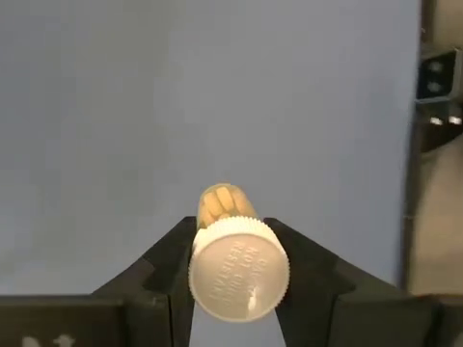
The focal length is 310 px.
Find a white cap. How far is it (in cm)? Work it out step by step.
Location: (239, 266)
Endpoints: (239, 216), (239, 321)
Size in the image = 321 - 216 = 105 px
Actual size ≈ 2.6 cm
Depth = focal length · actual size / size in the image = 310 · 2.6 / 105 = 7.7 cm
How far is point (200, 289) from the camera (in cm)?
7.7
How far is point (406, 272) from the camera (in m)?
0.337
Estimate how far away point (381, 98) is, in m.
0.312
